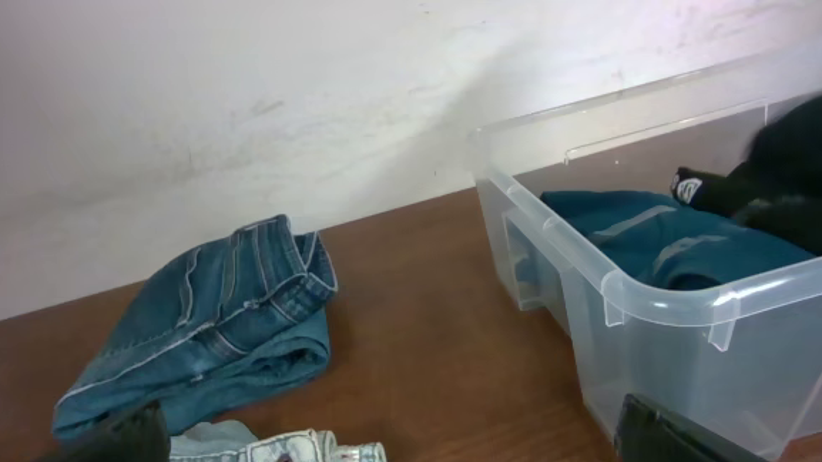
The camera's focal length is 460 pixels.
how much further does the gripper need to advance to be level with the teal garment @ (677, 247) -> 182 millimeters ahead.
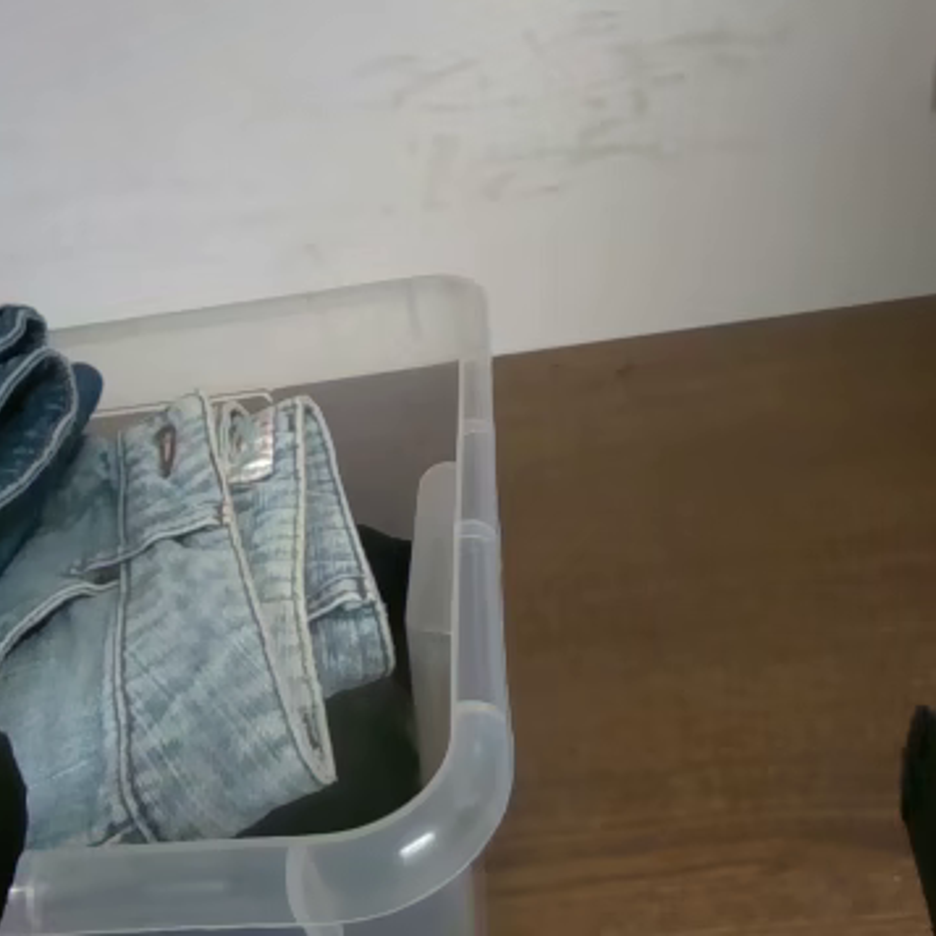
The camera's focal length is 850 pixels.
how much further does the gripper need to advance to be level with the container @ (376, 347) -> 286 millimeters ahead.
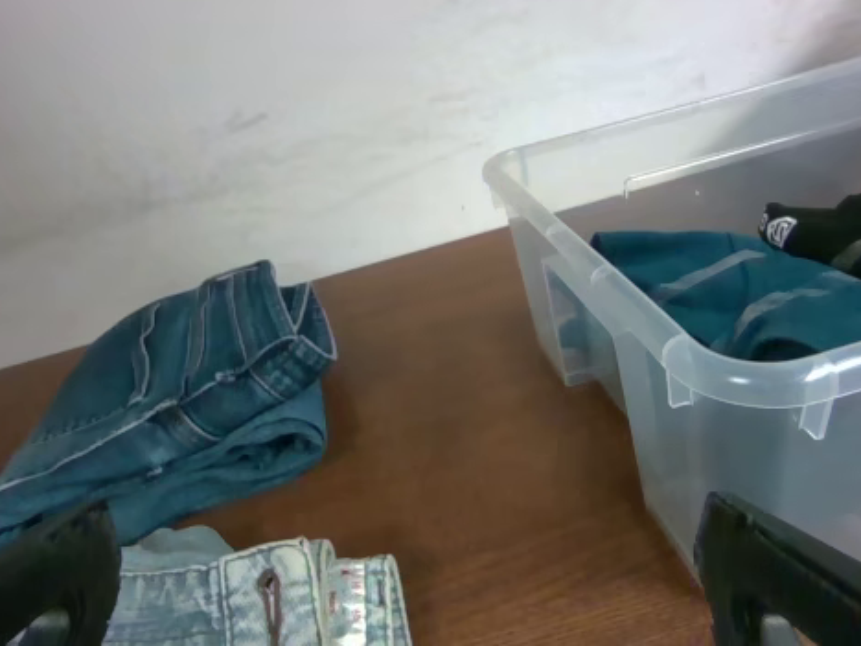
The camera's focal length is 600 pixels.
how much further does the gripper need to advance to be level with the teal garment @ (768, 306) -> 180 millimeters ahead.
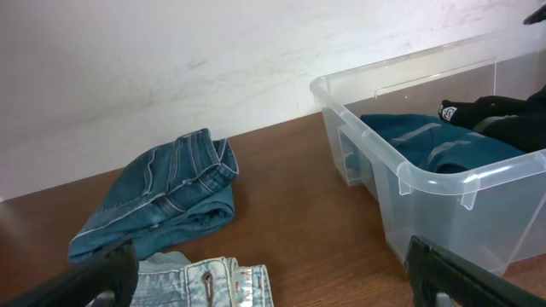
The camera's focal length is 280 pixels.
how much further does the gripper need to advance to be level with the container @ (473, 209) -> 75 millimeters ahead.
